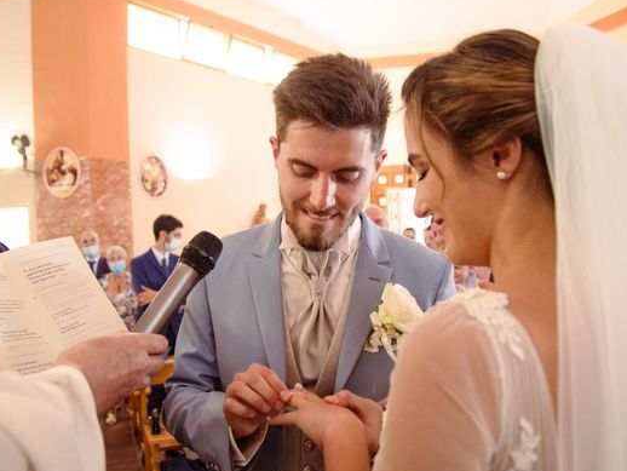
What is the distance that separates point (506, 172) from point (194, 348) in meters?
1.14

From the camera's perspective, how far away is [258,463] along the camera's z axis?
166cm

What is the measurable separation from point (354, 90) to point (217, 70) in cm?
819

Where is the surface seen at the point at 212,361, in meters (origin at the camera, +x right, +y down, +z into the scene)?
(-0.32, 0.40, 1.81)

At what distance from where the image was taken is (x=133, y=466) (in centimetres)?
517

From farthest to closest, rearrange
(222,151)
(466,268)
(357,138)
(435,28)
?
(435,28) → (222,151) → (466,268) → (357,138)

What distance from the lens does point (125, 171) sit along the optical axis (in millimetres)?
7847

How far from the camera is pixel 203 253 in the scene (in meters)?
1.38

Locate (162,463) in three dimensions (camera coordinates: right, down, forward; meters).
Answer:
(-1.13, 1.71, 4.26)

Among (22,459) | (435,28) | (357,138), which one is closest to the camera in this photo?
(22,459)

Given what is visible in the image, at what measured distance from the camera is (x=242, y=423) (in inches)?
57.6

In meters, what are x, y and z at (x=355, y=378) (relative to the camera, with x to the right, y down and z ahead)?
(0.13, 0.43, 1.70)

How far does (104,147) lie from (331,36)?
227 inches

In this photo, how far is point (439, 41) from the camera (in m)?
12.1

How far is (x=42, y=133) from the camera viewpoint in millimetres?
7656

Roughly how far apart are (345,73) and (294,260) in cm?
63

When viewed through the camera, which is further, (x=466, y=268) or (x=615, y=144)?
(x=466, y=268)

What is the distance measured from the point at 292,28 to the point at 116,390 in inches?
414

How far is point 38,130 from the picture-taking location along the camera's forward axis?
7670 mm

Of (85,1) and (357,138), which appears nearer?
(357,138)

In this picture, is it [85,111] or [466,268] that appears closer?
[466,268]

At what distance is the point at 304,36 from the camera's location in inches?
437

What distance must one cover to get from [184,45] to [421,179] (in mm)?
8438
